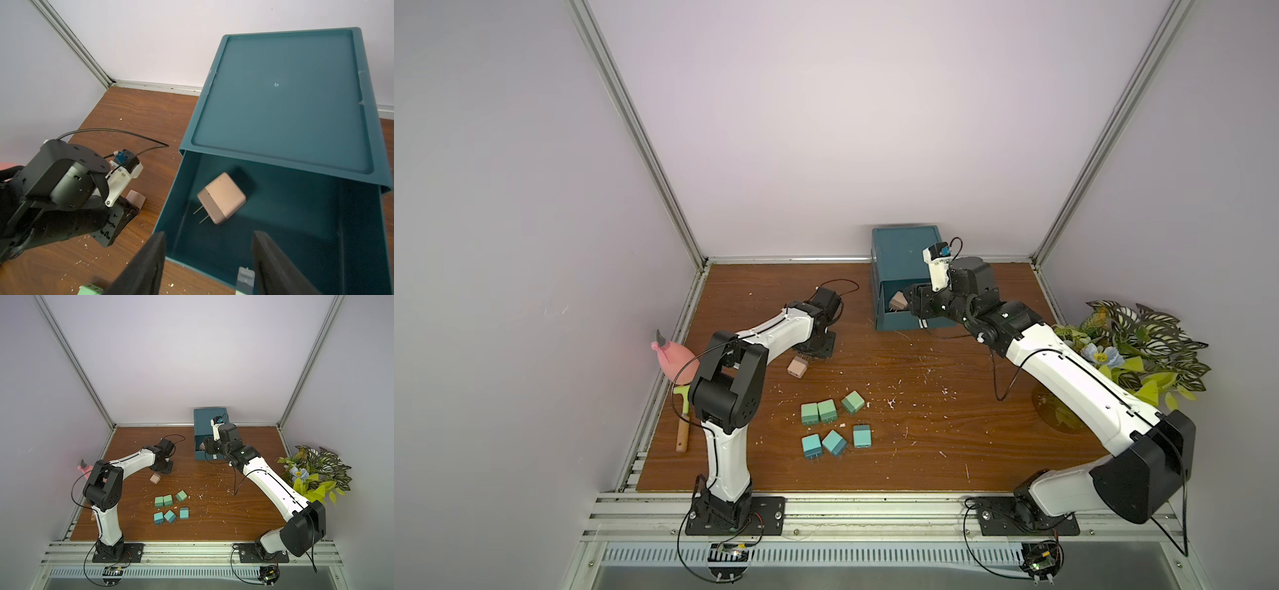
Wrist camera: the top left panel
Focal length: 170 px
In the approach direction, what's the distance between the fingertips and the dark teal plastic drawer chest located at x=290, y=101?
It's 5.1 inches.
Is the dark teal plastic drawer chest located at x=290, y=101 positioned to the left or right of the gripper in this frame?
The answer is right.
